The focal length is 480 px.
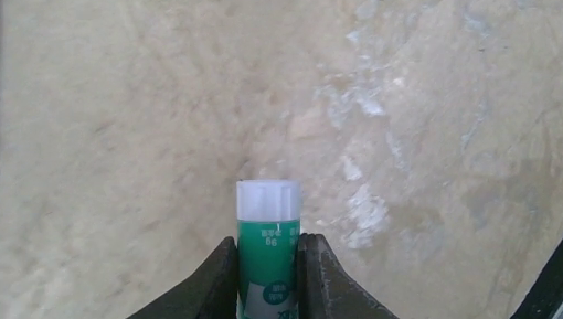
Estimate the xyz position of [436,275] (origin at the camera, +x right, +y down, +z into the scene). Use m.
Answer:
(0.065, 0.049, 0.196)

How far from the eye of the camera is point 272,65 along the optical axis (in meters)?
0.172

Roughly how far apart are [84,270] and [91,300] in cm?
1.1

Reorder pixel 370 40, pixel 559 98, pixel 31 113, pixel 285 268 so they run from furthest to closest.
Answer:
pixel 559 98, pixel 370 40, pixel 31 113, pixel 285 268

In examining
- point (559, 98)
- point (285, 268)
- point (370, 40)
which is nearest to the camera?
point (285, 268)

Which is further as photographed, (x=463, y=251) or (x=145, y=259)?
(x=463, y=251)

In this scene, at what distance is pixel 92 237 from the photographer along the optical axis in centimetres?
16.4

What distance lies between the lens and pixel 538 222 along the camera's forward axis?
20.5 centimetres

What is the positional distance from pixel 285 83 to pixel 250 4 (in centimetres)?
3.0

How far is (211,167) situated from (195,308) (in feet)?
0.283

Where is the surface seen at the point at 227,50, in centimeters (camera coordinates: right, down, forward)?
(-1.9, -3.8, 16.8)

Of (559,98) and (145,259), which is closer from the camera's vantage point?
(145,259)

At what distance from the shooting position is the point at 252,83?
171 millimetres

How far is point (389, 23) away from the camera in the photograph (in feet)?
0.592

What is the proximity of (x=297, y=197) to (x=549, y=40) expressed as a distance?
138 millimetres

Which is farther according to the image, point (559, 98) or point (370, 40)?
point (559, 98)

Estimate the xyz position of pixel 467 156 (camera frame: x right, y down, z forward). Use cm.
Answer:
(7.7, -0.1, 19.4)

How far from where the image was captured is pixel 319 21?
175 millimetres

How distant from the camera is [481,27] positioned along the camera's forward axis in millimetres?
189

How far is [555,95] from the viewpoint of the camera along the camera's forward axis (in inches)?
7.88

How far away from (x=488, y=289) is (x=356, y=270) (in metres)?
0.064

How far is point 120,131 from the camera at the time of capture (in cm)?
16.3

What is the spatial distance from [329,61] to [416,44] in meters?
0.037
